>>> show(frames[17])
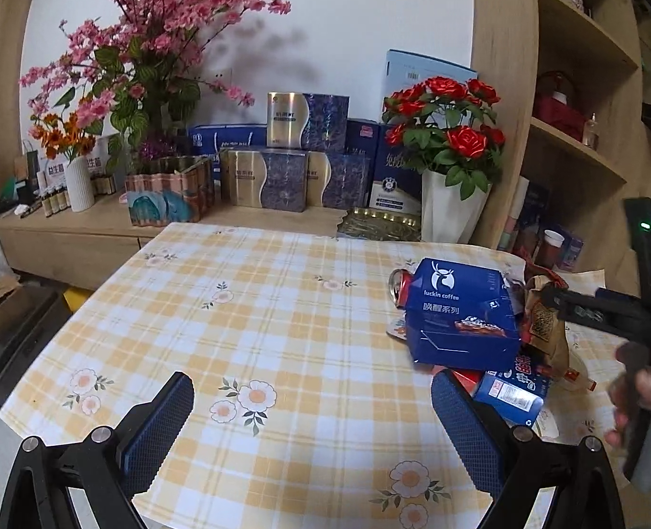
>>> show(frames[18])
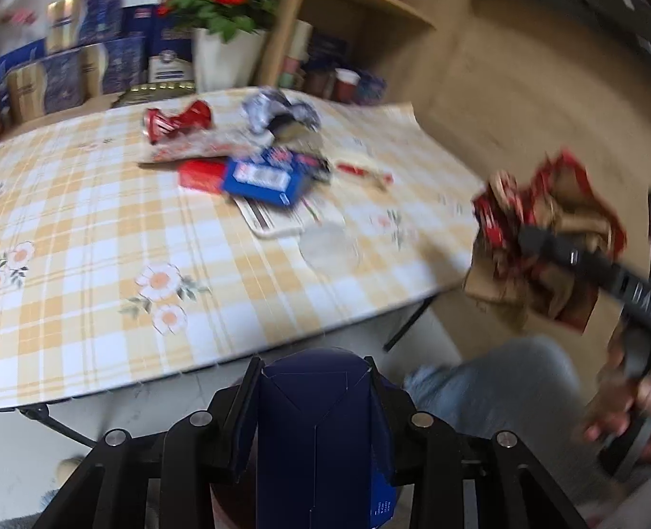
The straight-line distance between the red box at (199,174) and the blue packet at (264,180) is 3 inches.
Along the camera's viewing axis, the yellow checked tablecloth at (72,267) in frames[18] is 7 inches out.
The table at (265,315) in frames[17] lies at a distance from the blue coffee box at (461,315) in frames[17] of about 10 inches.
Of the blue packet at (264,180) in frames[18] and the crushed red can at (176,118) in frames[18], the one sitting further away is the crushed red can.
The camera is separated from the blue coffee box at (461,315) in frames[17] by 13 inches.
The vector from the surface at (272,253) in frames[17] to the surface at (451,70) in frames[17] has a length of 29 inches.
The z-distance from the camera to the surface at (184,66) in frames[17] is 26 inches.
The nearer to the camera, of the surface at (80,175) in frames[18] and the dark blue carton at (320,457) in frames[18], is the dark blue carton at (320,457) in frames[18].
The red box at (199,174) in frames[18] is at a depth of 11 inches.
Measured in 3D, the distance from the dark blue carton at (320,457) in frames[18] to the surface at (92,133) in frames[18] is 21 inches.
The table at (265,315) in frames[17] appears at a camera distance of 15 inches.
